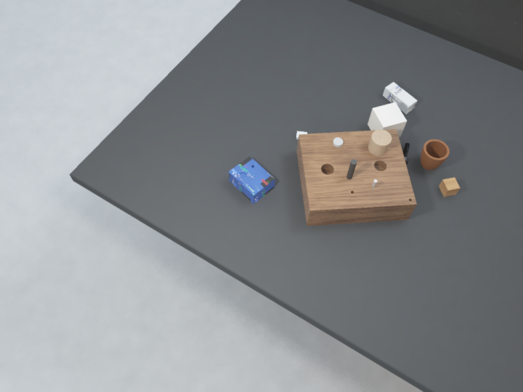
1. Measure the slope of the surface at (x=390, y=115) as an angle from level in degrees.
0°
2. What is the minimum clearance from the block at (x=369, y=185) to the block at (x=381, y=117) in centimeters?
1.2 cm
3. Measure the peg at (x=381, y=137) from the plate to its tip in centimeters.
3.5 cm
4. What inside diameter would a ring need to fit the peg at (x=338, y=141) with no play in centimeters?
2.0 cm
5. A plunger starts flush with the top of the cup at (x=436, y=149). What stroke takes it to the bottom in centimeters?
5.0 cm
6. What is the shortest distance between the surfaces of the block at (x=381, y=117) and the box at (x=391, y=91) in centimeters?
3.8 cm
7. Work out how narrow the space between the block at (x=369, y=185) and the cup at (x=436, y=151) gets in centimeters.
4.9 cm
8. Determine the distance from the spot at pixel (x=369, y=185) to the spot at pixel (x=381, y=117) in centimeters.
18.2 cm
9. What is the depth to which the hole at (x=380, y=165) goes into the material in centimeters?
1.7 cm
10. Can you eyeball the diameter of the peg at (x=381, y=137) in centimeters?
4.0 cm
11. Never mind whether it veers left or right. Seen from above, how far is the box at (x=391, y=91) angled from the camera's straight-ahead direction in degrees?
41°
